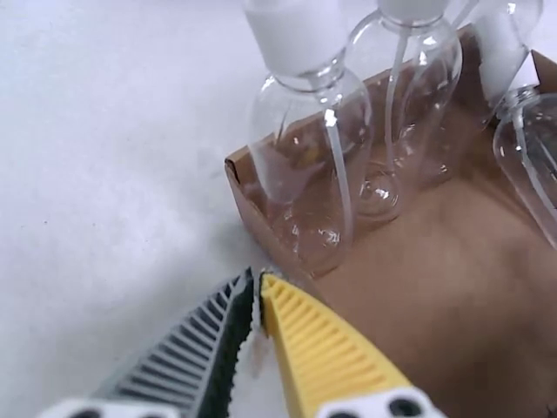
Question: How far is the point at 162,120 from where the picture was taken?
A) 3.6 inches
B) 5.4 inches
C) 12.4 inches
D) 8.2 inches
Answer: D

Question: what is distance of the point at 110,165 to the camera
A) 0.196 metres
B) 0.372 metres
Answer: A

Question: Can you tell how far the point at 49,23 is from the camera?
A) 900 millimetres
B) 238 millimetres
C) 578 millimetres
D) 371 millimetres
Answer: B

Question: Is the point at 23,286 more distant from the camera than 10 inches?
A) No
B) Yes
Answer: A

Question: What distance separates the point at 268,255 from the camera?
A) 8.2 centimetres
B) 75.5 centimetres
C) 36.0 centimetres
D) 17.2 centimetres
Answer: D

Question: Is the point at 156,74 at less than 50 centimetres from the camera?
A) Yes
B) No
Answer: A

